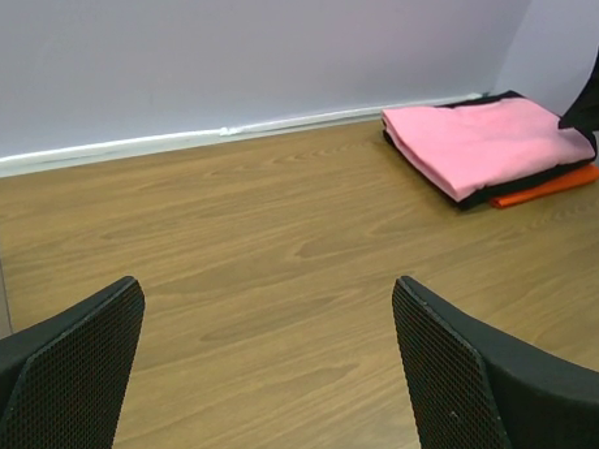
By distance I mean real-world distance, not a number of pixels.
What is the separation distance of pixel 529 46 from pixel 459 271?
55.5 cm

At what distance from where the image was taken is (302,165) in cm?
72.0

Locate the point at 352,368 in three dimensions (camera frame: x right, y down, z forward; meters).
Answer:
(0.050, 0.138, 0.486)

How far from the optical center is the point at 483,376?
82 mm

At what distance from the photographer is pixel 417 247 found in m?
0.630

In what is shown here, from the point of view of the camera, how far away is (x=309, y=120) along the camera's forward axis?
32.40 inches

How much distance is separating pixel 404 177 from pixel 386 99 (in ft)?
0.741

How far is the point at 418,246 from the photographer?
633mm

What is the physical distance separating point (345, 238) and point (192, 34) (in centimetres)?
33.1

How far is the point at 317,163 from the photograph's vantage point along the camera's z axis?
731 millimetres

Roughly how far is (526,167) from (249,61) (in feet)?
1.338

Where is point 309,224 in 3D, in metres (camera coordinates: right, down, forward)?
(0.012, 0.000, 0.631)

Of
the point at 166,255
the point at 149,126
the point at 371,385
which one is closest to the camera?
the point at 371,385

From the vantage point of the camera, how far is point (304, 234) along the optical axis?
61.5cm

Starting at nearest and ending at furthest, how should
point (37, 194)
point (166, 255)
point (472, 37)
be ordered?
point (166, 255)
point (37, 194)
point (472, 37)

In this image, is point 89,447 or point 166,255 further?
point 166,255

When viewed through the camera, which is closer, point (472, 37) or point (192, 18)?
point (192, 18)

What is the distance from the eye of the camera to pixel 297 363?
0.481 m

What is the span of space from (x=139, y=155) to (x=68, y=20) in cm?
18.5

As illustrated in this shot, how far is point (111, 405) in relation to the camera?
0.396 ft

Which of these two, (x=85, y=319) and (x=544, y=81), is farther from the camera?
(x=544, y=81)

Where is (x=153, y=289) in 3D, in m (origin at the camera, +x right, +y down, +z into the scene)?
(-0.150, 0.066, 0.517)

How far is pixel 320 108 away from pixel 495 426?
797mm
